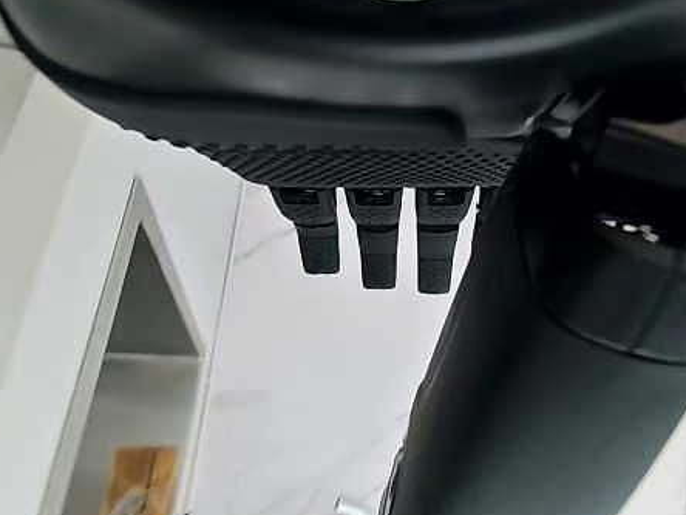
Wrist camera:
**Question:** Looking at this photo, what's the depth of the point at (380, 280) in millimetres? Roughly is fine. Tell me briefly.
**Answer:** Roughly 192 mm from the viewpoint.

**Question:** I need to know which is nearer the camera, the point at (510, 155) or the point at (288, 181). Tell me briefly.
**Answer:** Should be the point at (510, 155).

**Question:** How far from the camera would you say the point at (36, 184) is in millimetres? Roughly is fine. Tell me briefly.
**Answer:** Looks like 305 mm.

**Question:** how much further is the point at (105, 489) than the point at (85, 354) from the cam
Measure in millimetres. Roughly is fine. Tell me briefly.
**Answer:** My estimate is 314 mm.

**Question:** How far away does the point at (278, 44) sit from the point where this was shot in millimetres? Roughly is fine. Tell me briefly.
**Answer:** Depth: 53 mm.

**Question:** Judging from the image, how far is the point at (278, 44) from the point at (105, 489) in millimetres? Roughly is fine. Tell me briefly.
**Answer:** Roughly 694 mm.

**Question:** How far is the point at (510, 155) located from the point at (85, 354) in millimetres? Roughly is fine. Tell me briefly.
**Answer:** It's about 284 mm.

